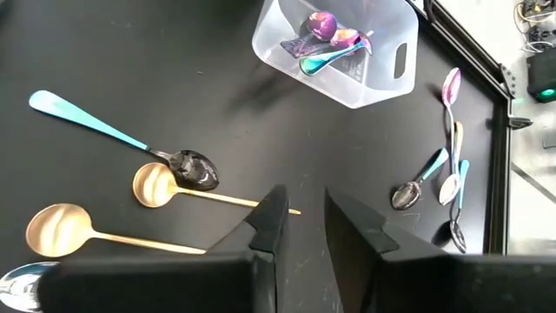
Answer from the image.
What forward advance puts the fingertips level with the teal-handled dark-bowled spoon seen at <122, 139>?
approximately 143 mm
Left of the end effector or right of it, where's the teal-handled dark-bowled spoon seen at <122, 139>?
left
